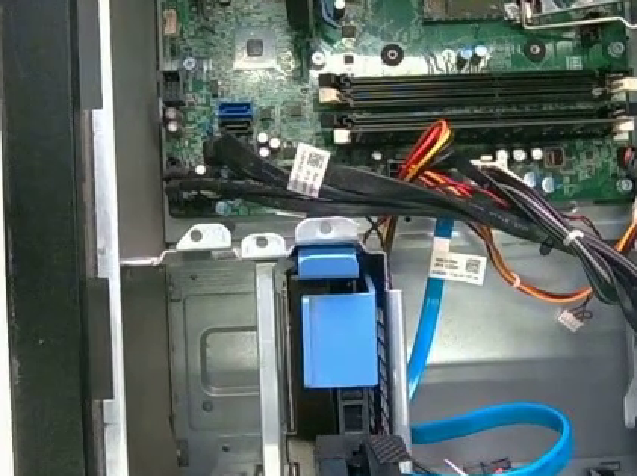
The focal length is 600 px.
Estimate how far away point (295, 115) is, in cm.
30.9
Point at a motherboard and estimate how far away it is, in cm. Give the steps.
Location: (444, 17)
Endpoints: (161, 33), (625, 33)
Size in pixels = 625 - 161 = 464 px
True size ~ 24.1 cm
Depth = focal length * true size / size in pixels = 600 * 24.1 / 464 = 31.2 cm
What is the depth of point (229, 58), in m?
0.309
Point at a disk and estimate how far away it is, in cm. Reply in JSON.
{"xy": [336, 342], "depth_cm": 16.7}
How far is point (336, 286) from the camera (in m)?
0.171
